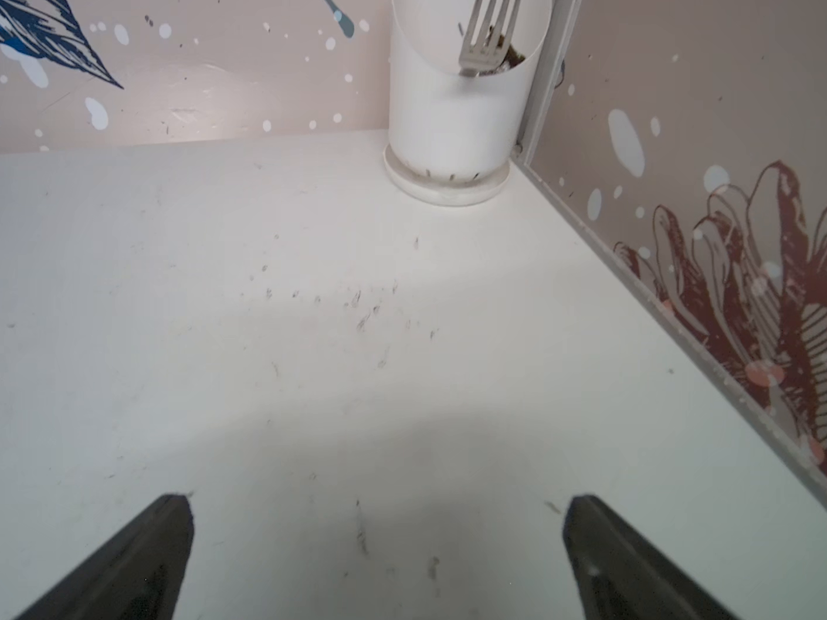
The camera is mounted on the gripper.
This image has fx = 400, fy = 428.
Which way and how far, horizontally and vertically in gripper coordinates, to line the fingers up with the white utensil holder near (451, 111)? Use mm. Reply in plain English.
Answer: The in-plane displacement from the gripper axis to the white utensil holder near (451, 111) amounts to 55 millimetres right and 67 millimetres up.
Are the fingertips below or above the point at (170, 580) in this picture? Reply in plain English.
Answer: The fingertips appear above the point at (170, 580) in the picture.
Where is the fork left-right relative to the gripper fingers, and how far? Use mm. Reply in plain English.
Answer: 79 millimetres right to line up with the fork.
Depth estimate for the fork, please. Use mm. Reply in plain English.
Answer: I'd estimate 278 millimetres.
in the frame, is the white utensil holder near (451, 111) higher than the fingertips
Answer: Yes.
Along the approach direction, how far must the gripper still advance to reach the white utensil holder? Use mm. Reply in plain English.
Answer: Roughly 256 millimetres ahead of the tips.
